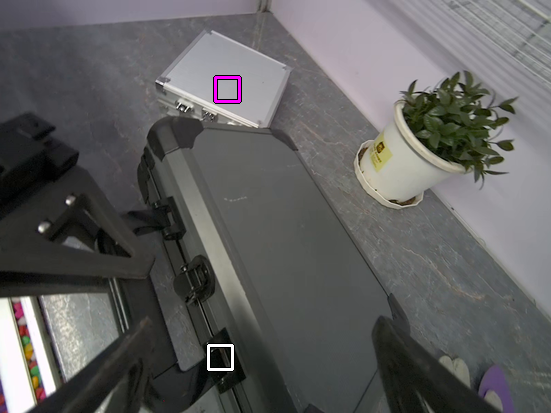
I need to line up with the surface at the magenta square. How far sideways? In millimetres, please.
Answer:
It's 69 mm left.
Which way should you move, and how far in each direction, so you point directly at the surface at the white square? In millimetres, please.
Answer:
The offset is 33 mm left and 89 mm down.
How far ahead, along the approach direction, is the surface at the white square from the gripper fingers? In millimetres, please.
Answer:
Around 44 mm to go.
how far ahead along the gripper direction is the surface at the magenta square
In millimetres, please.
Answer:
Looks like 407 mm.
